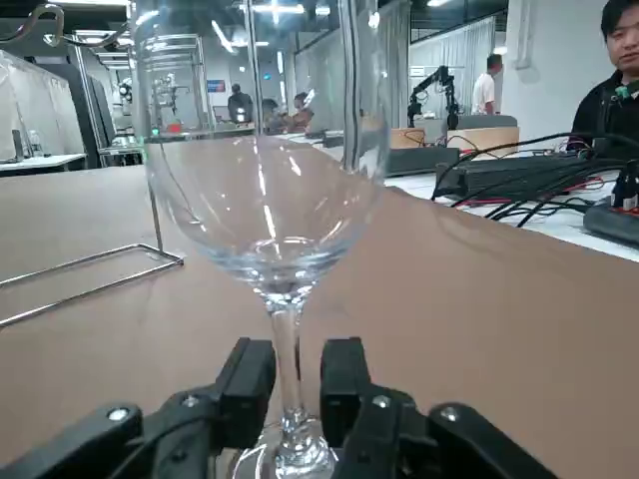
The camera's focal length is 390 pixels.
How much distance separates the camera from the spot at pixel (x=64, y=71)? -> About 499.1 cm.
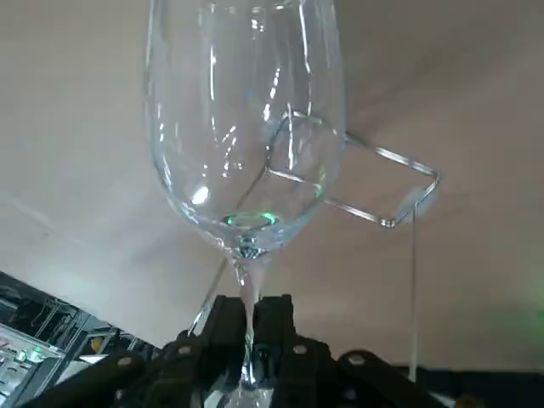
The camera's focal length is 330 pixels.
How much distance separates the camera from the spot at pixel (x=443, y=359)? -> About 79.3 cm.
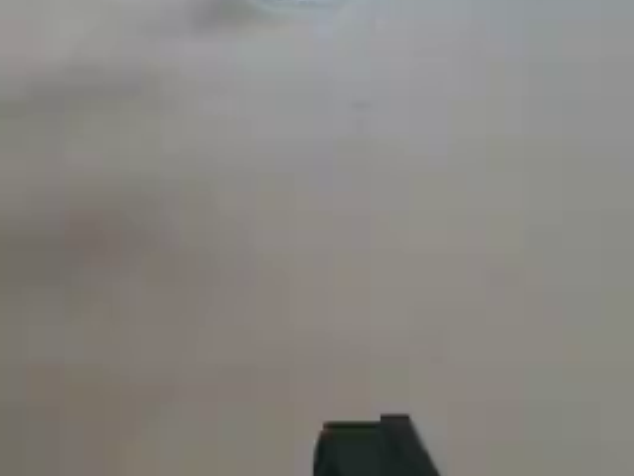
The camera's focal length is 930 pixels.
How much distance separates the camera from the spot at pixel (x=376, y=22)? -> About 57.5 cm.
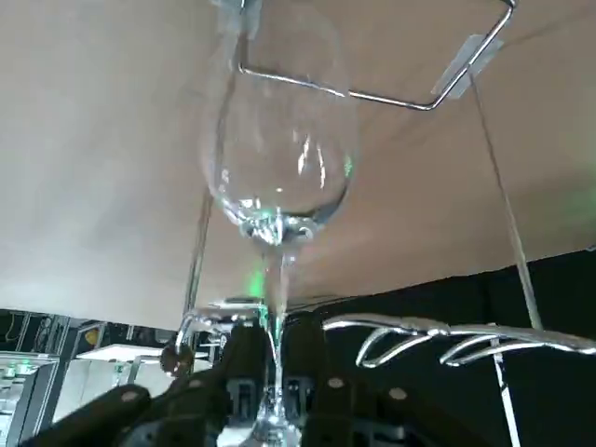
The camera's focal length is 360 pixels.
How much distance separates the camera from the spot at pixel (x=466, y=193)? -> About 51.1 cm.
